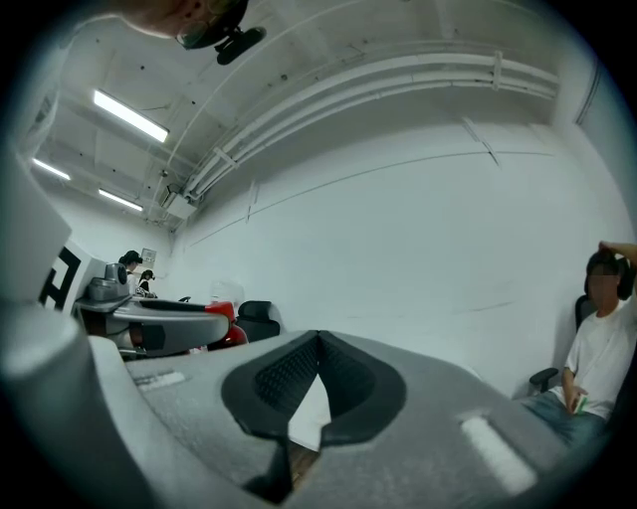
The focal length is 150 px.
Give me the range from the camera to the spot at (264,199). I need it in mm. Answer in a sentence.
In this image, the depth of the spot at (264,199) is roughly 1646 mm.
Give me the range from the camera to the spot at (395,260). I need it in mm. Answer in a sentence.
In this image, the depth of the spot at (395,260) is roughly 850 mm.
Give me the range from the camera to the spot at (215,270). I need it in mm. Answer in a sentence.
In this image, the depth of the spot at (215,270) is roughly 1756 mm.
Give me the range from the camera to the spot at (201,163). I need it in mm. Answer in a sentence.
In this image, the depth of the spot at (201,163) is roughly 1863 mm.
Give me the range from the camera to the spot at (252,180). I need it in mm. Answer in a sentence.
In this image, the depth of the spot at (252,180) is roughly 1882 mm.
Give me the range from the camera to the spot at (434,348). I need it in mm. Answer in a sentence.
In this image, the depth of the spot at (434,348) is roughly 618 mm.
